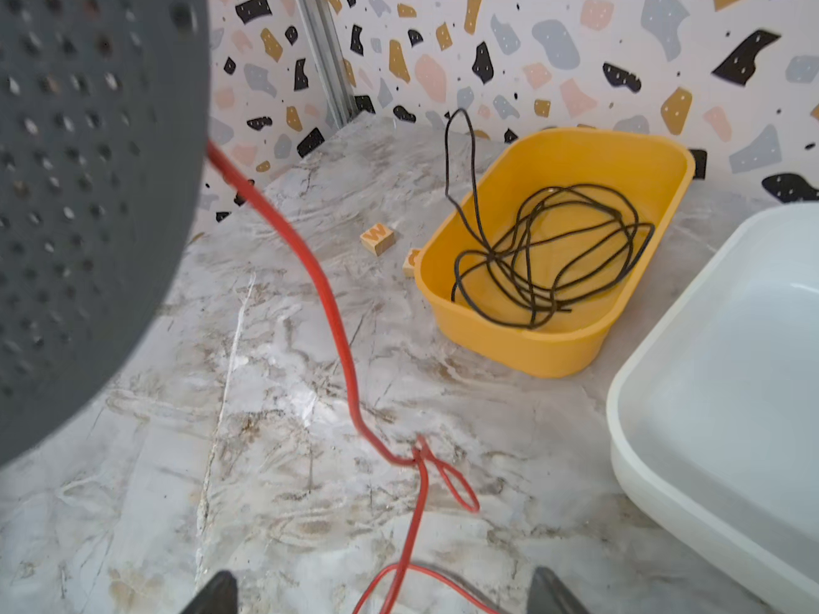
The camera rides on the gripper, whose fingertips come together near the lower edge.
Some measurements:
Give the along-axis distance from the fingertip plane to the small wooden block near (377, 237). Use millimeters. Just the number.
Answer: 421
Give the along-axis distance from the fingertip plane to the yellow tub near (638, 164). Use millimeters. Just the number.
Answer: 358
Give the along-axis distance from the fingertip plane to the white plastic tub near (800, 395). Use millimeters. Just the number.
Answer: 172
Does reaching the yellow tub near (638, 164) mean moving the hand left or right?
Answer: right
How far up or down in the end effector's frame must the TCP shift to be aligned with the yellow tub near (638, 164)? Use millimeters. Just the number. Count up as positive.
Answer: 57
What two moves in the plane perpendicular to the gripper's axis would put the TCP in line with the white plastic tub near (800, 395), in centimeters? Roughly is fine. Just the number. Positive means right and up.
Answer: 28, -6
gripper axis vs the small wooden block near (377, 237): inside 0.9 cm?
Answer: no
